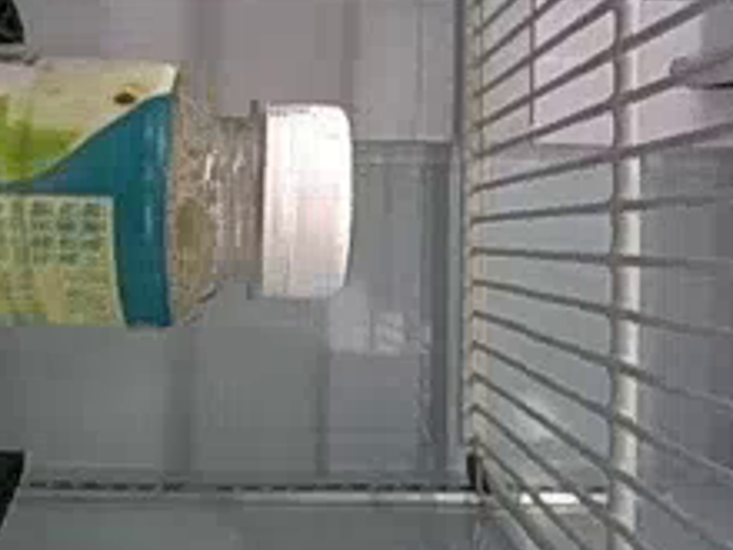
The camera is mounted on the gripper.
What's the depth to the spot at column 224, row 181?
5.3 inches

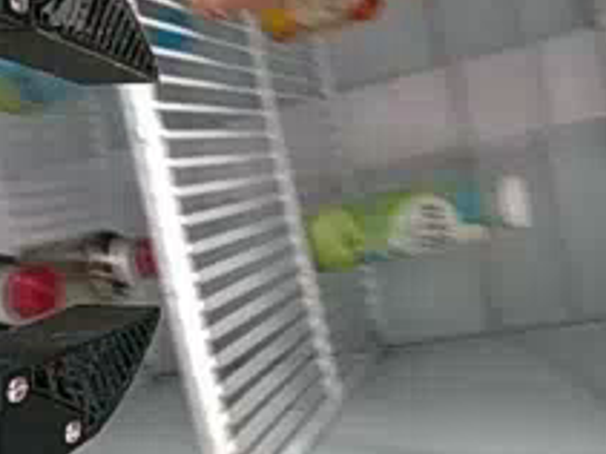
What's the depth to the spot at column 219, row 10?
15.7 inches

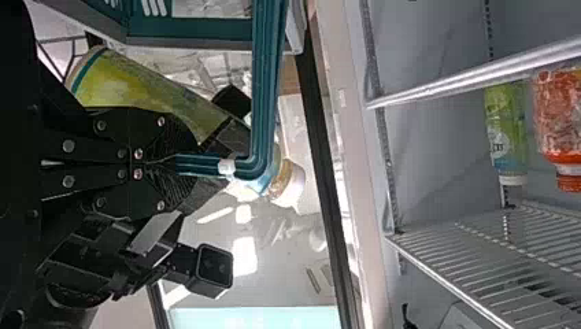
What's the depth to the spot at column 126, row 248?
9.4 inches

